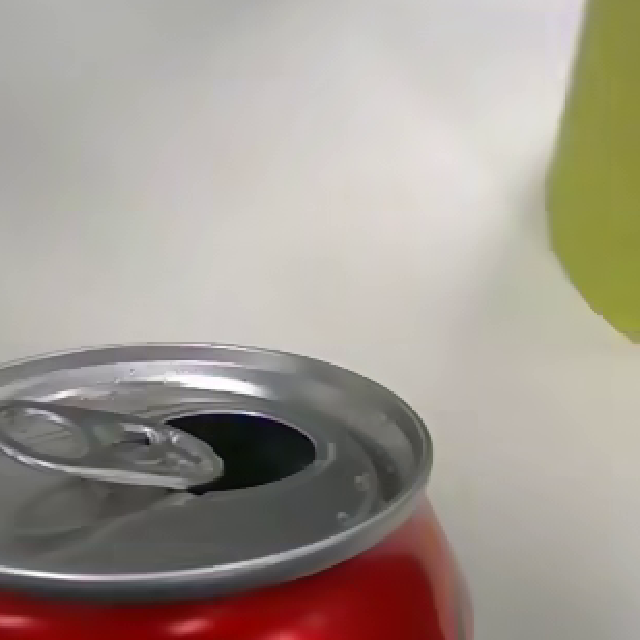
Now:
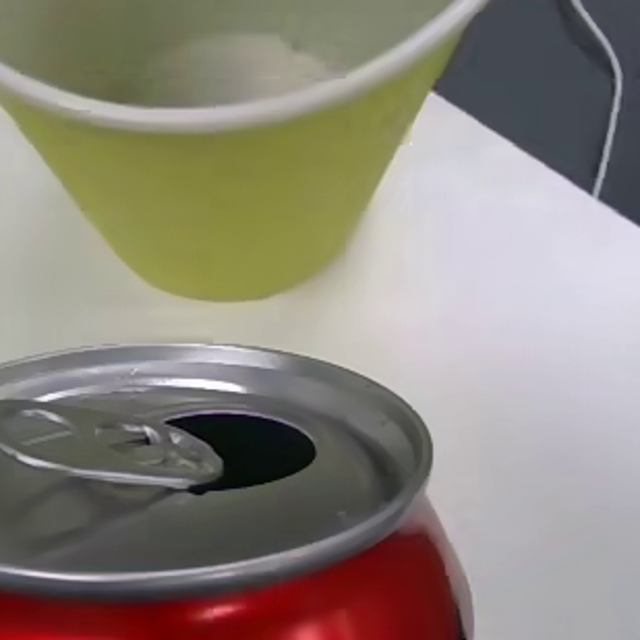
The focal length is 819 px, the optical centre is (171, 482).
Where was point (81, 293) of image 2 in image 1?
[518, 326]
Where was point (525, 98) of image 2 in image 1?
out of view
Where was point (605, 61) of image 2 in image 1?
out of view
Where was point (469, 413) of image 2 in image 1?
out of view
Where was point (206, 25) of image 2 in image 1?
out of view
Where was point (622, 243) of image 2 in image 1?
out of view
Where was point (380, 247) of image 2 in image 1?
out of view
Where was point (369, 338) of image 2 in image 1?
out of view
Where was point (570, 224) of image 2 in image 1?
out of view
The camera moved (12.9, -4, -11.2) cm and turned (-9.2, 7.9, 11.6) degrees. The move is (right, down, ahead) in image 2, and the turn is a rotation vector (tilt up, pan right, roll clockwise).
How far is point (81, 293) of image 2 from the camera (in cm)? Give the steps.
In image 1: (518, 326)
Lens distortion: small
Without the rotation = (518, 326) rotated by (9.2, -7.9, -11.6) degrees = (354, 138)
Disparity in x = 354 - 81 = 273 px
Pixels from centre = 354 - 171 = 183 px
Depth = (focal length * move right - pixels from centre * move ahead) / disparity = (819 * 12.9 - 183 * (-11.2)) / 273 = (10565.1 - (-2049.6)) / 273 = 12614.7 / 273 = 46.2 cm
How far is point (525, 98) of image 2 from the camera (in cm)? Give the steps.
In image 1: out of view, so can't triangulate
Estimated depth: about 119.0 cm
